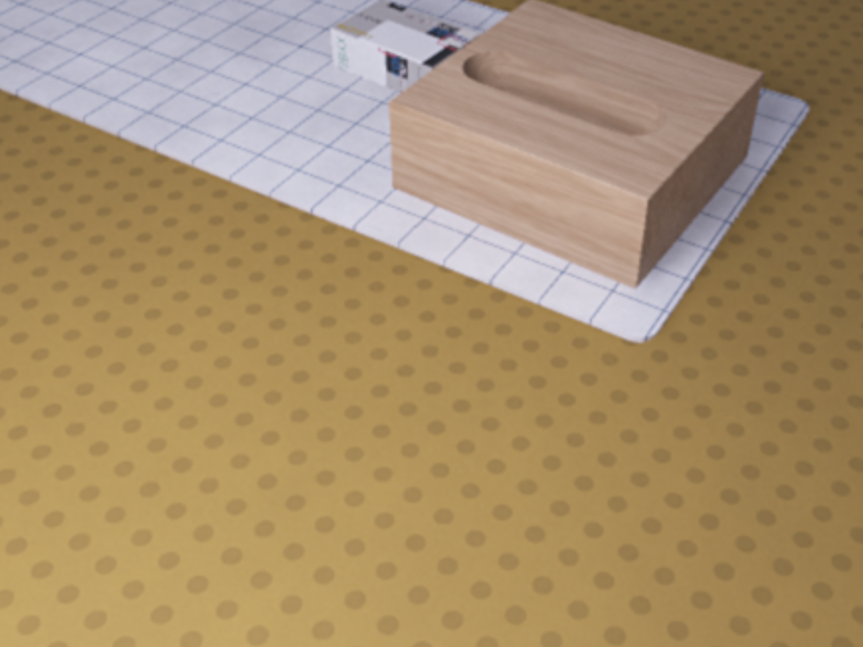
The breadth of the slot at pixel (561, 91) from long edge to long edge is 35 millimetres.
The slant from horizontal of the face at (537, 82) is 90°.
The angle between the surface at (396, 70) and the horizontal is 90°.
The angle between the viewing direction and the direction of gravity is 47°.
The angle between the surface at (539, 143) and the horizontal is 0°.
